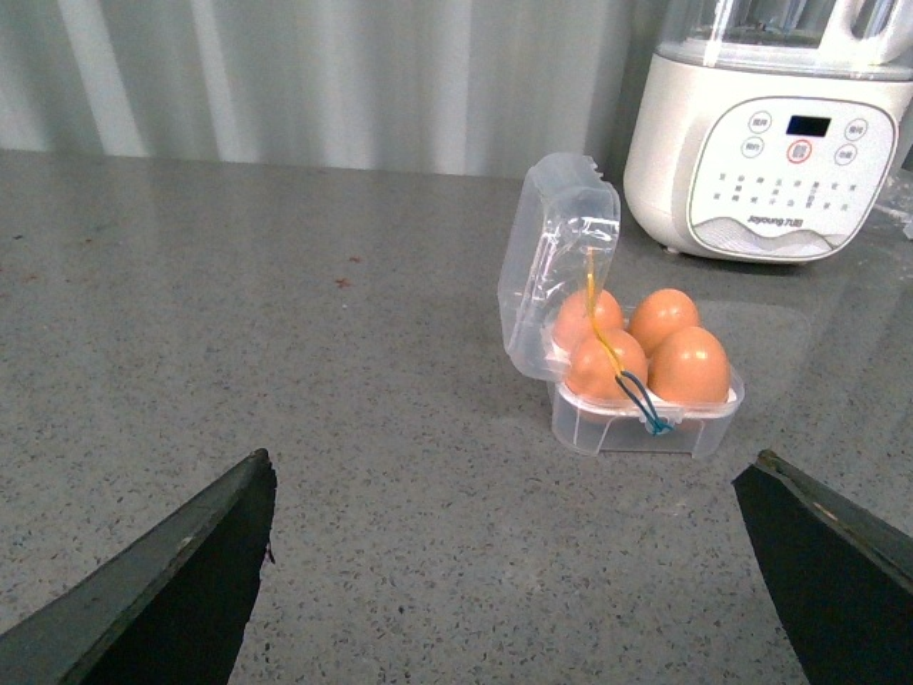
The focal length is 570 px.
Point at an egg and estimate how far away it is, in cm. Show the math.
Position in the image: (689, 364)
Edge pixels: (649, 365), (729, 365)
Apparent size = 729 - 649 = 80 px
Physical size ≈ 4.0 cm
Depth = focal length × physical size / apparent size = 570 × 4.0 / 80 = 28.5 cm
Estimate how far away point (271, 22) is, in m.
0.673
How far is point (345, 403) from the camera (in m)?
0.334
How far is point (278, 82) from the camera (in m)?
0.708
